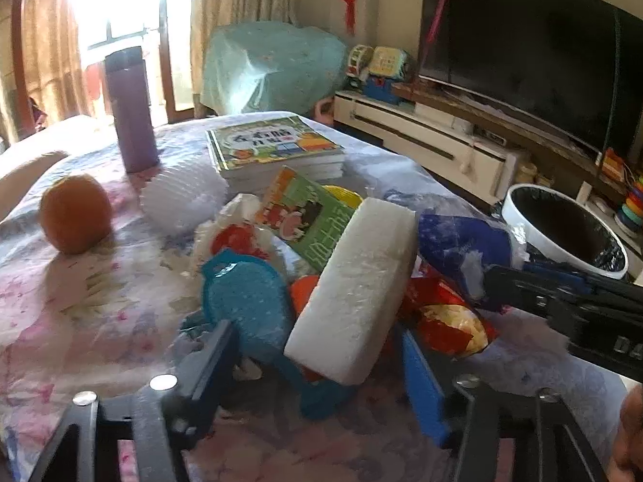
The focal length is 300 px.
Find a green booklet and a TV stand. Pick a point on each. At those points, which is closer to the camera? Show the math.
Green booklet: at (300, 210), depth ≈ 19.5 cm
TV stand: at (545, 152), depth ≈ 85.6 cm
Comparison: 19.5 < 85.6
Answer: green booklet
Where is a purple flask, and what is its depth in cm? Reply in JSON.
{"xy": [124, 67], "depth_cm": 29.0}
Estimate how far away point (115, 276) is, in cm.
21.4
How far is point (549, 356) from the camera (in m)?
0.160
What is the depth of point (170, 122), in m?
2.159
